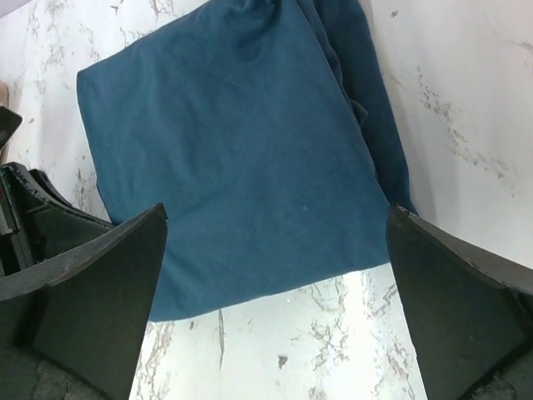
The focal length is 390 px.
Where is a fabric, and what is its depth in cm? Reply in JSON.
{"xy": [226, 117], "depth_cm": 26.0}
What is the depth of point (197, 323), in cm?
30.7
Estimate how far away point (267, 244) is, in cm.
23.8
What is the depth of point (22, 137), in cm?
48.1
